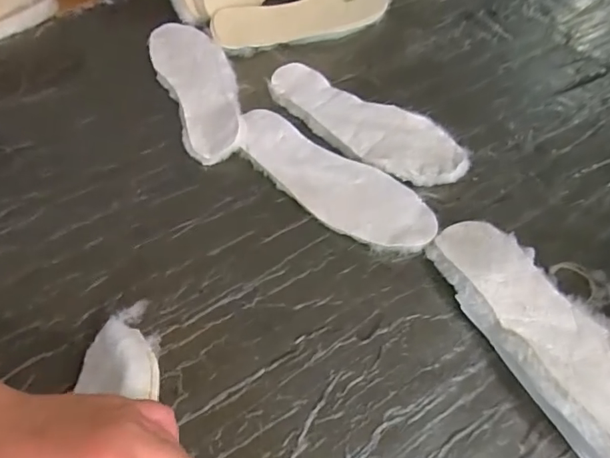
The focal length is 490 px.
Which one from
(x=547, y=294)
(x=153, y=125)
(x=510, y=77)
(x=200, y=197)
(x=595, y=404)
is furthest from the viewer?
(x=510, y=77)

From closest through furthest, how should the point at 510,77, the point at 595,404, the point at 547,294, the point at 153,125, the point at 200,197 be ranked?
the point at 595,404 → the point at 547,294 → the point at 200,197 → the point at 153,125 → the point at 510,77

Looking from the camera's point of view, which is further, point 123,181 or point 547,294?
point 123,181

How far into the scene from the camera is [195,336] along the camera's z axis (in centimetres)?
44.7

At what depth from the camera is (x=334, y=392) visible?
420 millimetres

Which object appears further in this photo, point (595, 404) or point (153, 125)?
point (153, 125)

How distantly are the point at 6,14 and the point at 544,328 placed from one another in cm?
80.8

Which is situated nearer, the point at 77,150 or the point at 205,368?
the point at 205,368

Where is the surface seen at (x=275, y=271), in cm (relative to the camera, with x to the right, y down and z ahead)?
(-2.9, 4.2, 49.0)

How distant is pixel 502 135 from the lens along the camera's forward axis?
610 millimetres

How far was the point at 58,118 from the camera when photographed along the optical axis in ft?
2.048

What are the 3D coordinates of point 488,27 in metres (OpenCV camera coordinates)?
(0.281, -0.310, 0.756)

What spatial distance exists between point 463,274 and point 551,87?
37.1 cm

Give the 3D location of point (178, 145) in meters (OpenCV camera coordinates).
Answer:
(-0.153, -0.101, 0.595)

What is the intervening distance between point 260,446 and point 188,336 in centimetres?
11.7

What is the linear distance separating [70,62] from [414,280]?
56.9 centimetres

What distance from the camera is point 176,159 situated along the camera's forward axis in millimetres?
580

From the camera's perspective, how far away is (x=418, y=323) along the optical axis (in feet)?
1.510

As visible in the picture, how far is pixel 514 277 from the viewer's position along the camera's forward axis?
0.455 meters

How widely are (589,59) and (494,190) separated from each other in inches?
11.93

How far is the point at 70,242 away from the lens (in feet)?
1.661

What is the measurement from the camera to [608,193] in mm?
554

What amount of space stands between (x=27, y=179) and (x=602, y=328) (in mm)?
600
